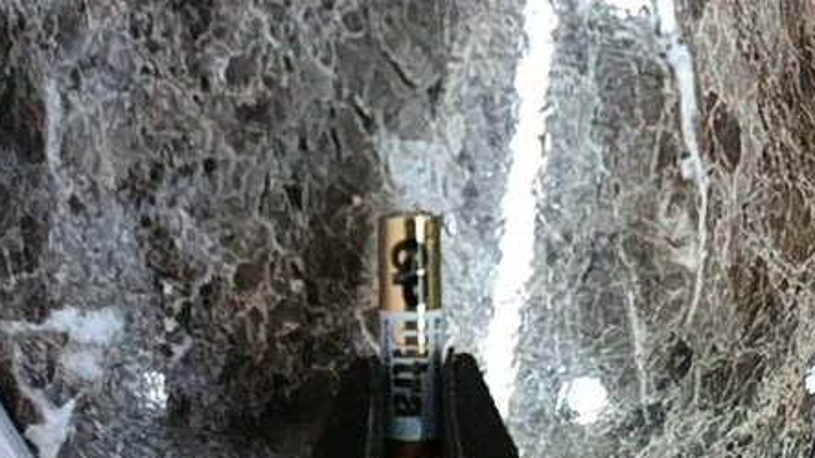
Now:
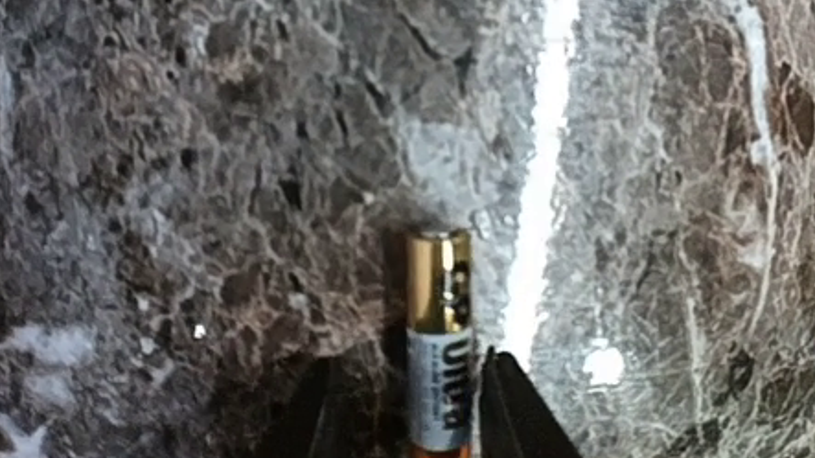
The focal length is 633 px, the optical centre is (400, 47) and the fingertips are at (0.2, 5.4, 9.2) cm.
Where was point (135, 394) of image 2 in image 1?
[157, 368]
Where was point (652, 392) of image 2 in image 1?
[600, 374]
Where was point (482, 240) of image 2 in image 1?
[450, 236]
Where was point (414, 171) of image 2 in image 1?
[394, 179]
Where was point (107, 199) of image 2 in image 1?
[140, 200]
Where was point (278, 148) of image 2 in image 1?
[283, 158]
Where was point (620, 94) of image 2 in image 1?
[565, 118]
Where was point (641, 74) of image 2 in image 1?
[583, 102]
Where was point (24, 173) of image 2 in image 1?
[69, 178]
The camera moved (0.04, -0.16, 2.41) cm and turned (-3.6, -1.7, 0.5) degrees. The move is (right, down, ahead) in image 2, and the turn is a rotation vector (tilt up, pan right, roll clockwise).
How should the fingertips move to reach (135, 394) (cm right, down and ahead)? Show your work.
Same point in image 1: (157, 368)
Lens distortion: too large to triangulate
Estimated depth ~ 9.0 cm
Right of the camera ~ -4.5 cm
Down from the camera ~ 5.9 cm
Offset = (right, down, depth) - fingertips = (-4.5, 5.9, 9.0) - (0.2, 5.4, 9.2) = (-4.7, 0.5, -0.2) cm
Between the fingers? maybe
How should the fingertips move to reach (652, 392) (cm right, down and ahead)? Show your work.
Same point in image 1: (600, 374)
Lens distortion: too large to triangulate
Estimated depth ~ 10.4 cm
Right of the camera ~ 4.9 cm
Down from the camera ~ 6.7 cm
Offset = (right, down, depth) - fingertips = (4.9, 6.7, 10.4) - (0.2, 5.4, 9.2) = (4.7, 1.3, 1.2) cm
Between the fingers? no
